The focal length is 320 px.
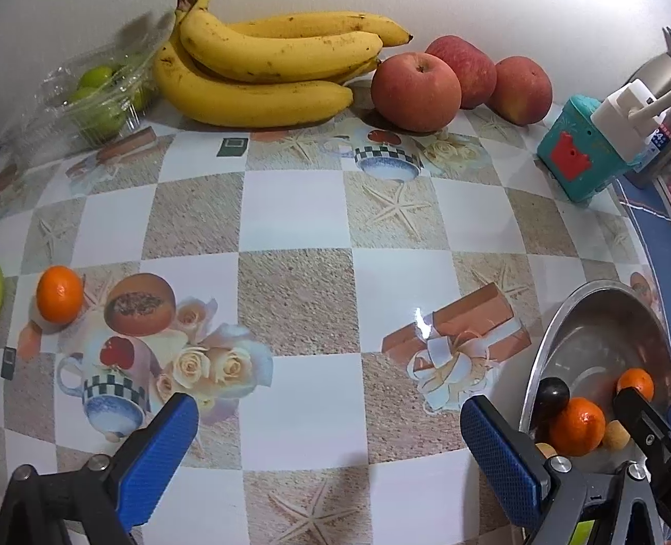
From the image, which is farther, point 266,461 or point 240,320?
point 240,320

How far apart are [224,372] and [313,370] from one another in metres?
0.048

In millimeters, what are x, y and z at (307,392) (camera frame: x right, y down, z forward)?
(-14, 61, 154)

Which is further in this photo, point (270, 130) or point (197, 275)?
point (270, 130)

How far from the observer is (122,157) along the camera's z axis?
20.7 centimetres

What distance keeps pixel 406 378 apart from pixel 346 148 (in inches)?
6.45

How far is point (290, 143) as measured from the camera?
220 millimetres

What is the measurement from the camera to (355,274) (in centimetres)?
18.2

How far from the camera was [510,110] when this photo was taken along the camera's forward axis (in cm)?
26.4

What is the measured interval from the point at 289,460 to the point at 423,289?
122 mm

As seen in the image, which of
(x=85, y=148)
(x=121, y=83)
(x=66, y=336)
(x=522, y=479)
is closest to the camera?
(x=522, y=479)

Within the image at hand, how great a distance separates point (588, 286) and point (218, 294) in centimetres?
23.7

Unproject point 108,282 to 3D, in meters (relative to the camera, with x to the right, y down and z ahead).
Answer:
(-0.145, 0.003, 0.166)

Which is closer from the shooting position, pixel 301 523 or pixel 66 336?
pixel 301 523

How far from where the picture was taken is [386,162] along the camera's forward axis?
220 millimetres

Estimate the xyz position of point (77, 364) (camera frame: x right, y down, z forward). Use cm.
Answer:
(-16.1, 5.3, 14.2)

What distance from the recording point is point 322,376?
158mm

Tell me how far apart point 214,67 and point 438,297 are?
0.745ft

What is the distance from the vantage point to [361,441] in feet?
0.481

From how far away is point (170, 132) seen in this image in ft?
0.732

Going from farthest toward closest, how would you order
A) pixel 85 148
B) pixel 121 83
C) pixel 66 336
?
pixel 85 148 → pixel 121 83 → pixel 66 336

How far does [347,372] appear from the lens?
160 mm

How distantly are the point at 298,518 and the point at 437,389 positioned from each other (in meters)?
0.104
